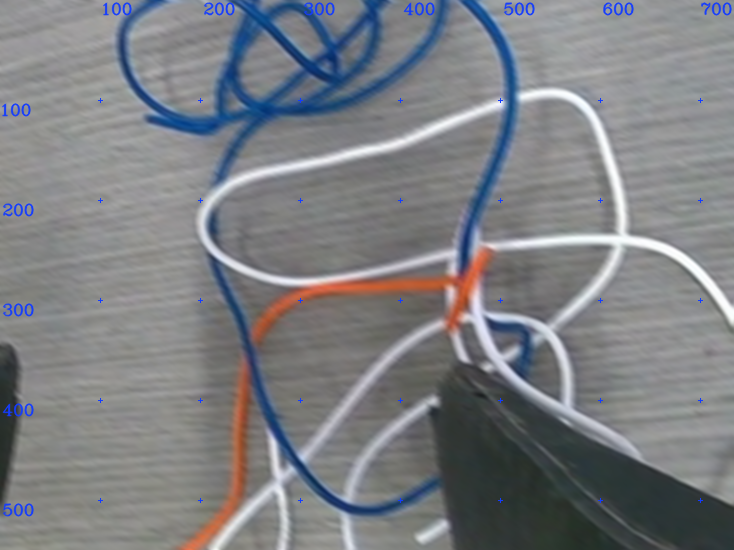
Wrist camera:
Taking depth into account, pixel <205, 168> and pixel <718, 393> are 120 millimeters apart.
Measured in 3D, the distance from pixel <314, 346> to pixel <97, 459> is 63 millimeters.
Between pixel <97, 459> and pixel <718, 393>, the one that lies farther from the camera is pixel <97, 459>.
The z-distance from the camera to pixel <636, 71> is 195 millimeters.
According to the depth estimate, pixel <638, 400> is 193 millimeters from the camera.
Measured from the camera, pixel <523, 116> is 200 millimeters away.
